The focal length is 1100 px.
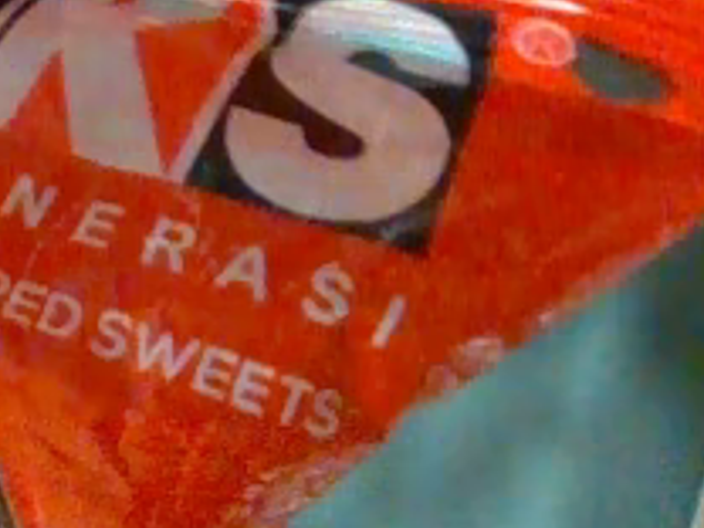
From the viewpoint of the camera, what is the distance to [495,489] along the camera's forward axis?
232 mm

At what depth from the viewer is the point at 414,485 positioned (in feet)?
0.78

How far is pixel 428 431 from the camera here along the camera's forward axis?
236mm

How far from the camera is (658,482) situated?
0.23 metres

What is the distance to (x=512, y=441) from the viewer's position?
0.761 ft
